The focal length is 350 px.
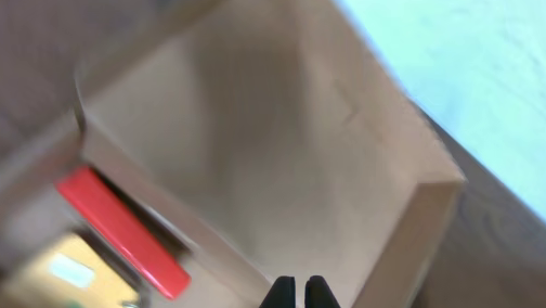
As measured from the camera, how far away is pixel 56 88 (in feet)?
0.825

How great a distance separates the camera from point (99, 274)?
0.773 ft

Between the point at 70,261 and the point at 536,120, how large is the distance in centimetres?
48.9

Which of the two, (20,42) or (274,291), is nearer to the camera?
(274,291)

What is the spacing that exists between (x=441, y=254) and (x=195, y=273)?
12.44 inches

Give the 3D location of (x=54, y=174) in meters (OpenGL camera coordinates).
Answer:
(-0.144, -0.014, -0.242)

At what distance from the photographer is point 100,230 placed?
225 millimetres

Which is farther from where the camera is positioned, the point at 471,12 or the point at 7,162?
the point at 471,12

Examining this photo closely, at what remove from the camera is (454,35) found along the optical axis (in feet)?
1.153

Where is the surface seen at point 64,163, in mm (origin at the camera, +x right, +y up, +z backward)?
(-140, -7, -246)

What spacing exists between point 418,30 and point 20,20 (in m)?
0.345

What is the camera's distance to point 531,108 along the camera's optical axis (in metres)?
0.387

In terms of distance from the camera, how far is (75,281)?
229 mm

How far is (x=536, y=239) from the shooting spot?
55.9 centimetres

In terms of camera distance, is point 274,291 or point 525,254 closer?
point 274,291

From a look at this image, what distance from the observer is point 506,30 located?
0.324 metres

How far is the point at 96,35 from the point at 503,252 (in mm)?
581

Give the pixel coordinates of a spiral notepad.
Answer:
(68,290)
